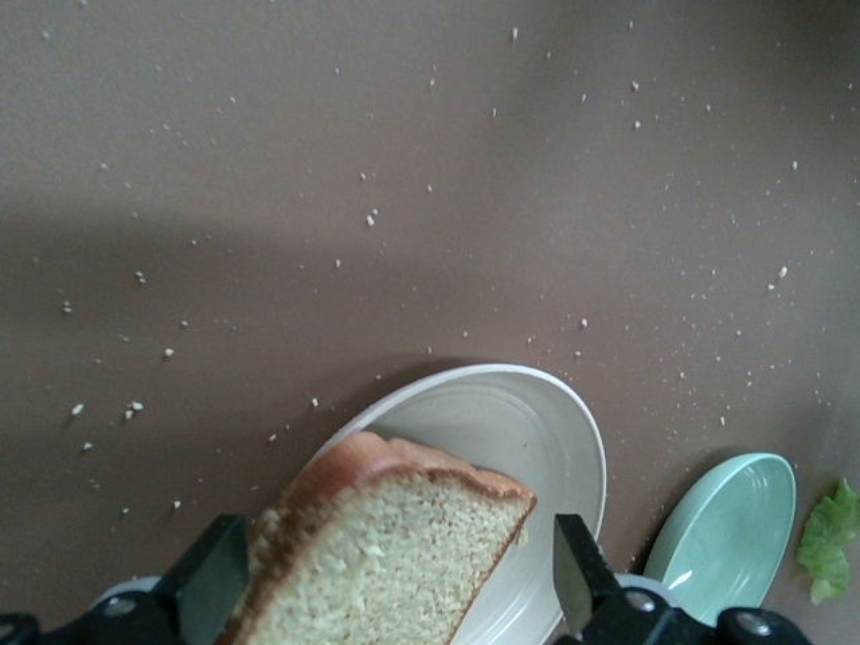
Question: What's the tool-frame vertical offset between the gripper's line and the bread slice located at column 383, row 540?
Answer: 0.7 inches down

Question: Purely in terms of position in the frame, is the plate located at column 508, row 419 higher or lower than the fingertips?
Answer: higher

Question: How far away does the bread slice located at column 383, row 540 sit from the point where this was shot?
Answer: 7.6 inches

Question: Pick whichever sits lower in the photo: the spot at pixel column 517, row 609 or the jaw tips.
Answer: the spot at pixel column 517, row 609

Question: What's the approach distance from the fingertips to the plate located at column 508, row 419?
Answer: 4.1 inches

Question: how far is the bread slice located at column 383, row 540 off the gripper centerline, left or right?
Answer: 0.3 inches left

